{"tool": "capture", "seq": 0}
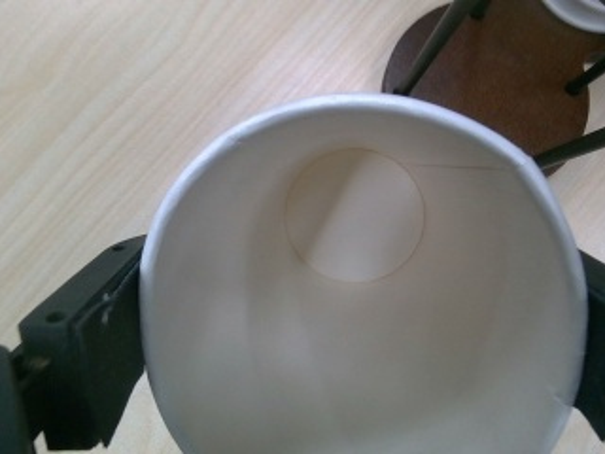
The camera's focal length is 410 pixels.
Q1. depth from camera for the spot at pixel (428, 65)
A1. Approx. 174 mm

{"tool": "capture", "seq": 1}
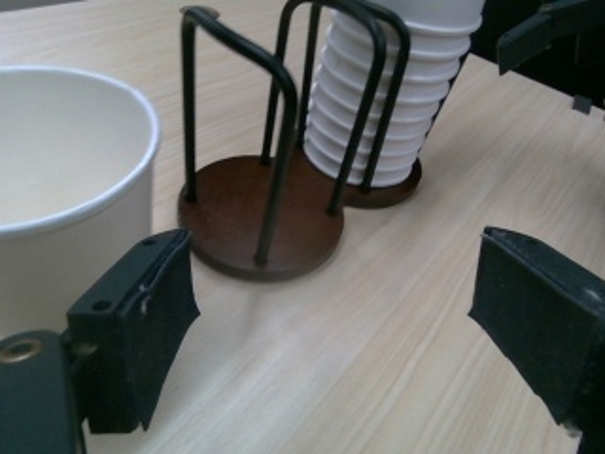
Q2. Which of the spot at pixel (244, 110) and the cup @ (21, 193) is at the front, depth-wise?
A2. The cup @ (21, 193)

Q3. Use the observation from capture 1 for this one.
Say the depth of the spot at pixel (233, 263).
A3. Approx. 230 mm

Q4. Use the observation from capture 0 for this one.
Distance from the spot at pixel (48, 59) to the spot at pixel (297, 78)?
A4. Approx. 139 mm

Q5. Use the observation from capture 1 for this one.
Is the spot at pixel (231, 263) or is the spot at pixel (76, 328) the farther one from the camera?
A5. The spot at pixel (231, 263)

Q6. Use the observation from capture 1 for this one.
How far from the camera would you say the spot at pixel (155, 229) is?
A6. Approx. 251 mm

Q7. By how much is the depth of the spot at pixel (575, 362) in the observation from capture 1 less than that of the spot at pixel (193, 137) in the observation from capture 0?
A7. 154 mm

